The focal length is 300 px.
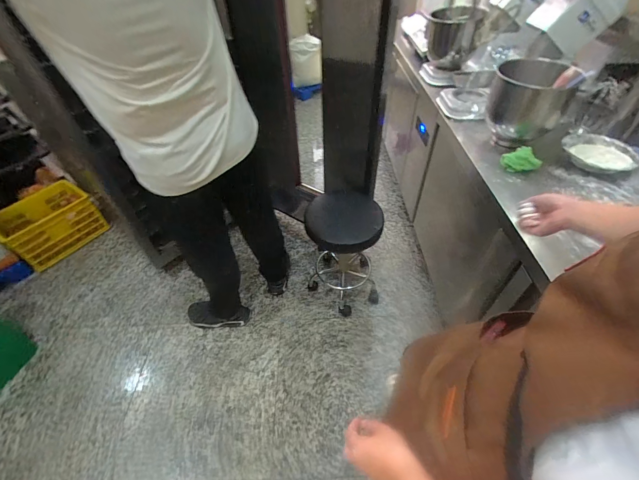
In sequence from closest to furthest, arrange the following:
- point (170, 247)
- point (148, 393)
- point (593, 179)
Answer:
1. point (593, 179)
2. point (148, 393)
3. point (170, 247)

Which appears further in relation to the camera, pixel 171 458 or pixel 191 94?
pixel 171 458

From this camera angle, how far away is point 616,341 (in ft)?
0.638

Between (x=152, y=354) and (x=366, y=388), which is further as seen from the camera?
(x=152, y=354)

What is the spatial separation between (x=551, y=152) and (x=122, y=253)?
210.1 centimetres

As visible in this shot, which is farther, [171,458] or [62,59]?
[171,458]

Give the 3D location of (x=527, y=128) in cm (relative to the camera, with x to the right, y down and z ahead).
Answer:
(63.3, -34.1, 91.8)

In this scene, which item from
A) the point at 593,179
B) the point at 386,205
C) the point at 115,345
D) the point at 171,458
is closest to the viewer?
the point at 593,179

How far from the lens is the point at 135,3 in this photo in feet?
2.062

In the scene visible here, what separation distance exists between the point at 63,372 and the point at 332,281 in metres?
1.239

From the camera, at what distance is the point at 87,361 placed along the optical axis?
133.3 centimetres

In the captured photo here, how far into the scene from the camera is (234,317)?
1.439 m

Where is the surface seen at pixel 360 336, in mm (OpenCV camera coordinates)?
(186, 439, 1366)

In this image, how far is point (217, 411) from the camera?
1184 mm

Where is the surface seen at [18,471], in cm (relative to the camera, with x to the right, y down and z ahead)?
(-106.7, 82.0, 106.8)

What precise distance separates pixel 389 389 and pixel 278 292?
68.4 centimetres

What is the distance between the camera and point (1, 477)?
1056mm

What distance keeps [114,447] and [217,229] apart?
0.979m

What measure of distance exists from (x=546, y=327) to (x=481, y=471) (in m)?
0.187

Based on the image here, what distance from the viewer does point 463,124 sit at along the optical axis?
3.601ft

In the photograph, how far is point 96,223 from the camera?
1818 mm

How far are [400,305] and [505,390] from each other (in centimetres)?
115.2

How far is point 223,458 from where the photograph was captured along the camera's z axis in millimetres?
1081
